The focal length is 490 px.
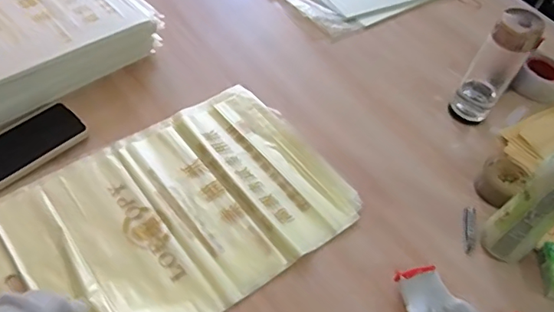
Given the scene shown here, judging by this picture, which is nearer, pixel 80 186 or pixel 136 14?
pixel 80 186

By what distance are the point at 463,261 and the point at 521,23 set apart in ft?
1.23

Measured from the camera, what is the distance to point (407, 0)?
3.428ft

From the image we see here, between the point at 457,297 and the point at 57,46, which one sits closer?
the point at 457,297

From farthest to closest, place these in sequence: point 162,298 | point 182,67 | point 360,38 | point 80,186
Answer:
point 360,38, point 182,67, point 80,186, point 162,298

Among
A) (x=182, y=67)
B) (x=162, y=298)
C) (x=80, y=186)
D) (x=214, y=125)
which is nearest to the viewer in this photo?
(x=162, y=298)

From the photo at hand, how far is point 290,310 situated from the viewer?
612 mm

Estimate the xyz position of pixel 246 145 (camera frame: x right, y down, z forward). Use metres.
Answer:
(-0.048, -0.016, 0.756)

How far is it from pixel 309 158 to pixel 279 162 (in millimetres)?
48

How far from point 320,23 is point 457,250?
50.4 cm

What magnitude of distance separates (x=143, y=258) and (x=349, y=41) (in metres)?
0.57

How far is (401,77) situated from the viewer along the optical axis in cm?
91.5

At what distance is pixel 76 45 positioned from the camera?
2.390 feet

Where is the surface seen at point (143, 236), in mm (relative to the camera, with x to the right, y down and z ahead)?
(-175, 105, 637)

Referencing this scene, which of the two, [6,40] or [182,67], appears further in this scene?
[182,67]

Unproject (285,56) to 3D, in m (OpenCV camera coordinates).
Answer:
(0.014, -0.185, 0.922)

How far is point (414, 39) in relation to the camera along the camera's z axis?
3.187 ft

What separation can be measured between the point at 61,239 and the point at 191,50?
1.385 ft

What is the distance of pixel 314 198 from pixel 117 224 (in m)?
0.28

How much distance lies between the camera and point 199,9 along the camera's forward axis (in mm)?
960

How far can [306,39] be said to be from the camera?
0.95 metres

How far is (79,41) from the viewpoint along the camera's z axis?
0.74 meters

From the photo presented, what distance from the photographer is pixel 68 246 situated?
0.61m
